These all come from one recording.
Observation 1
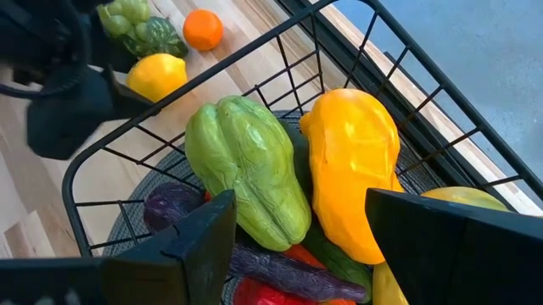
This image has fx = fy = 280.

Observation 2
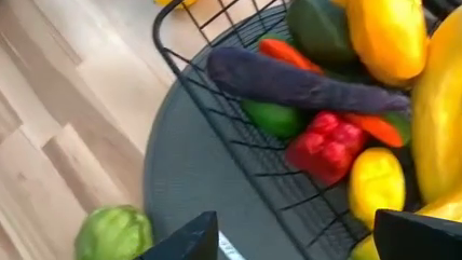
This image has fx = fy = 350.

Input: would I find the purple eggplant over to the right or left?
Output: Right.
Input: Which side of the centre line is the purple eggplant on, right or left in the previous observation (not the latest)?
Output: Left.
